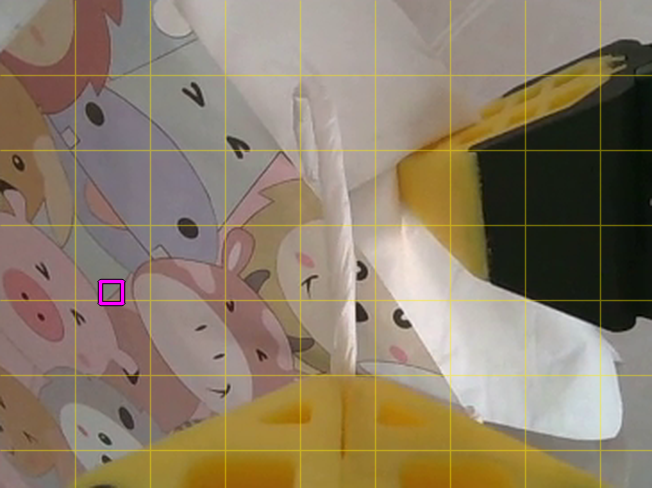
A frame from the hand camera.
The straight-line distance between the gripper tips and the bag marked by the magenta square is 0.116 m.
